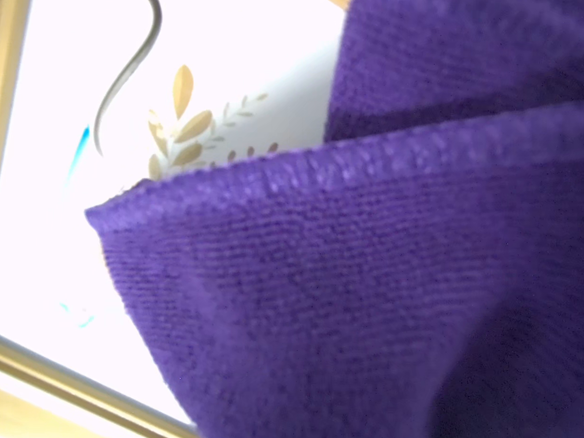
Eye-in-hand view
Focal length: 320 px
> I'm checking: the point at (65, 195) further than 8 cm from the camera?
Yes.
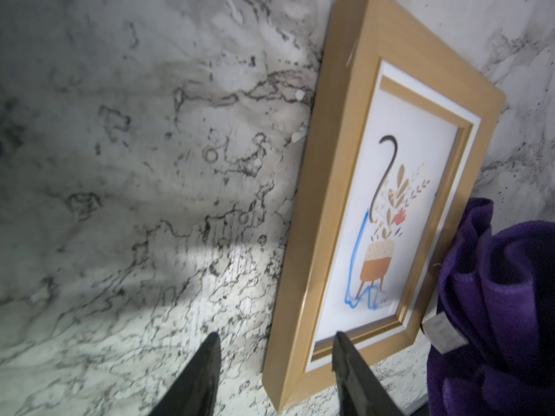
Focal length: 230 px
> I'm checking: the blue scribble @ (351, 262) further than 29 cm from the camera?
No.
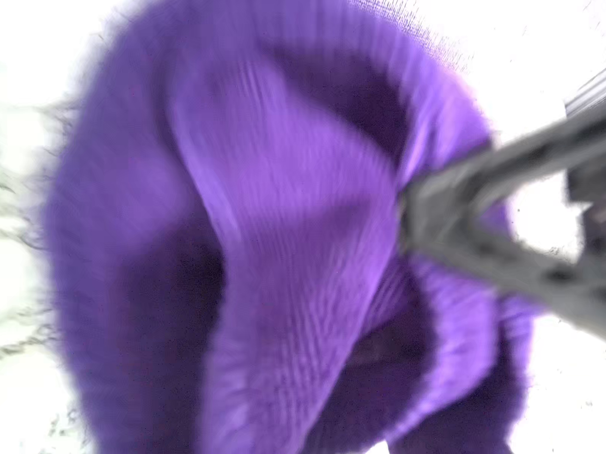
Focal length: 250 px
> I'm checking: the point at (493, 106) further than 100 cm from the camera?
No.
